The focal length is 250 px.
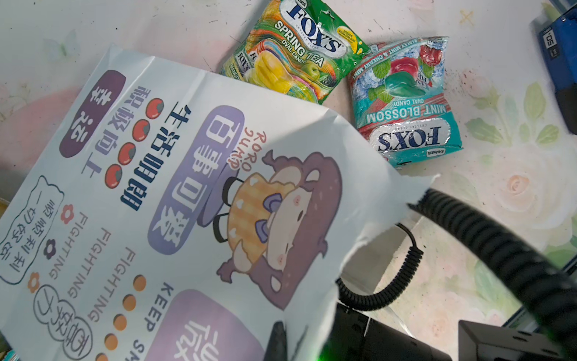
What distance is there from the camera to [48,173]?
16.8cm

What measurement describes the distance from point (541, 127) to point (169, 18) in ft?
1.683

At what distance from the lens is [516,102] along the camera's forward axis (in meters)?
0.345

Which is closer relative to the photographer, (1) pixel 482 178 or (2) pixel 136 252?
(2) pixel 136 252

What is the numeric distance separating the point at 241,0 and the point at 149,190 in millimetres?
297

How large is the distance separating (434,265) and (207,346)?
30.1 cm

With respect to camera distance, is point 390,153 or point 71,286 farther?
point 390,153

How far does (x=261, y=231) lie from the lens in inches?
4.54

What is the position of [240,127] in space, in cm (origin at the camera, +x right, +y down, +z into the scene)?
(-2.7, -2.7, 13.8)

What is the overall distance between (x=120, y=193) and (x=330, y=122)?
0.126 meters

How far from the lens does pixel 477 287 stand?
31.1 cm

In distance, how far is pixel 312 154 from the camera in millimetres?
119

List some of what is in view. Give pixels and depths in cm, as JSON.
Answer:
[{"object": "white paper bag", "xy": [170, 215], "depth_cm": 13.2}]

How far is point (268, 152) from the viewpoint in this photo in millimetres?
128

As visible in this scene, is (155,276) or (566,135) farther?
(566,135)

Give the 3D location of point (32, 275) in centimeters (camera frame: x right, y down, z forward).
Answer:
(-15.6, 5.4, 14.8)

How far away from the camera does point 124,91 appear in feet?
0.553

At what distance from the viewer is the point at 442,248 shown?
1.031 ft
